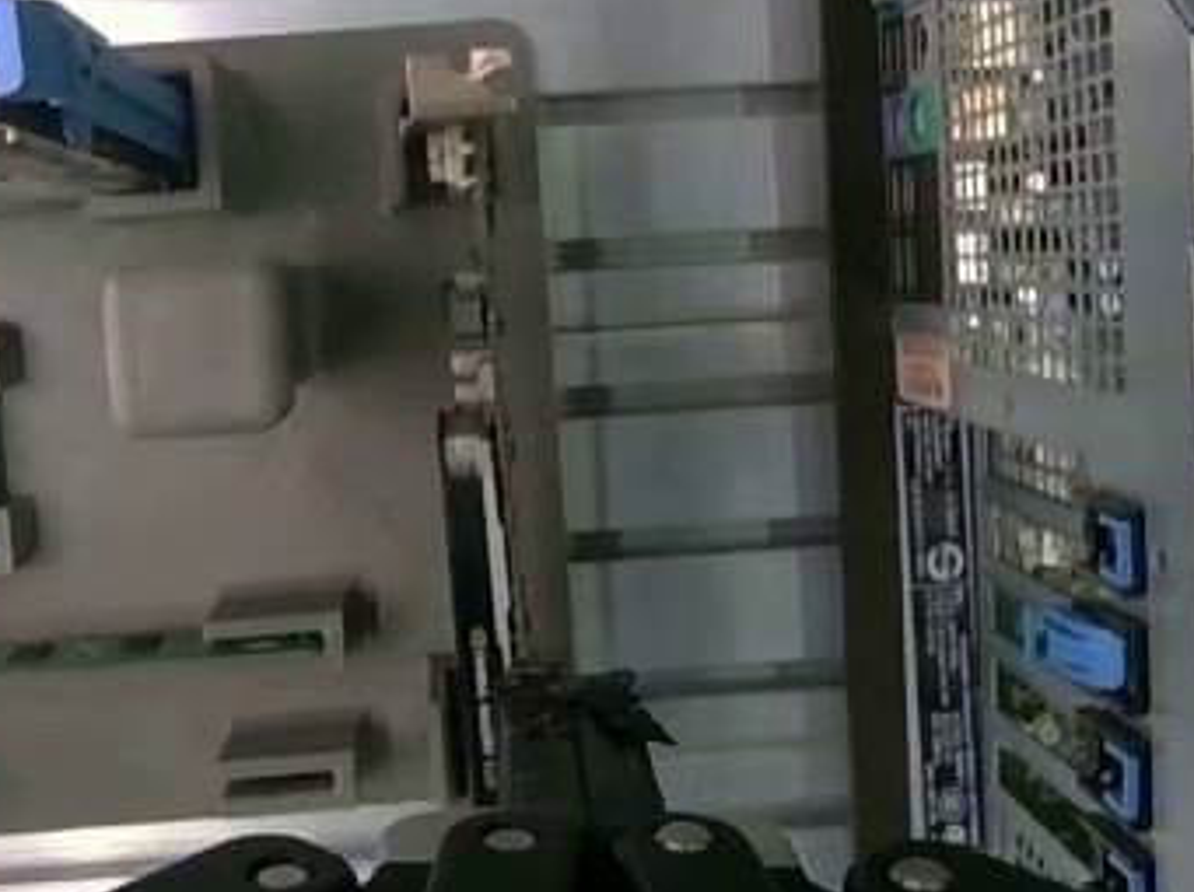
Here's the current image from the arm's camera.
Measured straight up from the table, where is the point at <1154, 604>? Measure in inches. 6.0
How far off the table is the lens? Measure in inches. 14.8
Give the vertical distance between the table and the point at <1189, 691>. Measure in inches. 6.4
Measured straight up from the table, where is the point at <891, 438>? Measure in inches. 0.7
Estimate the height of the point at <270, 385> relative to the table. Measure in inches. 5.8
